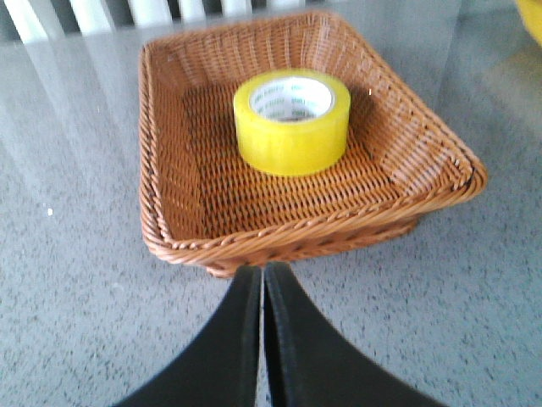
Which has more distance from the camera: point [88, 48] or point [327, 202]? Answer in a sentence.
Point [88, 48] is deeper.
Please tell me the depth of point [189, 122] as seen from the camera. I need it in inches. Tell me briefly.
Maybe 18.1 in.
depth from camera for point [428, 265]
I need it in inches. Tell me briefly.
Roughly 12.6 in.
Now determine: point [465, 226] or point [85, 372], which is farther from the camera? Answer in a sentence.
Point [465, 226] is the farther one.
